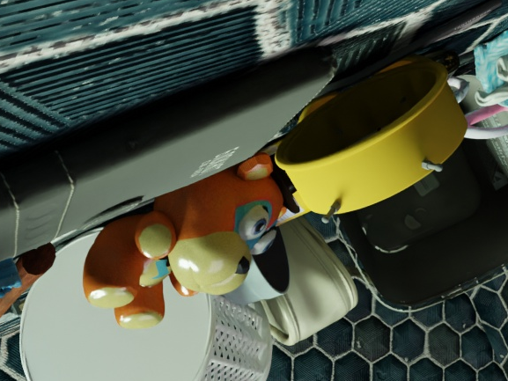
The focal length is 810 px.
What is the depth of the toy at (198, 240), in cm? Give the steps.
Endpoints: (84, 295), (286, 207)
Real size: about 15.8 cm
Size in pixels = sqrt((286 - 84)^2 + (295 - 207)^2) = 220 px
Depth = focal length * real size / size in pixels = 810 * 15.8 / 220 = 58.2 cm
